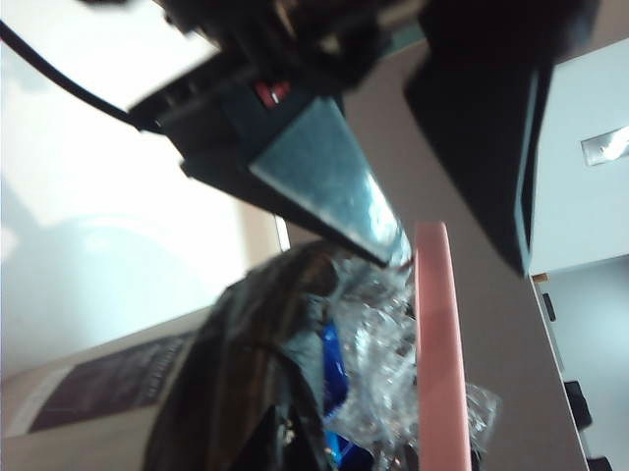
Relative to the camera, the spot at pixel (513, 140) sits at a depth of 8 cm.
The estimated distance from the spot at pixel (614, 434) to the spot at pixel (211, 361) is 588 cm.
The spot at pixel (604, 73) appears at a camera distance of 157 cm.
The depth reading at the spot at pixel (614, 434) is 470 cm.
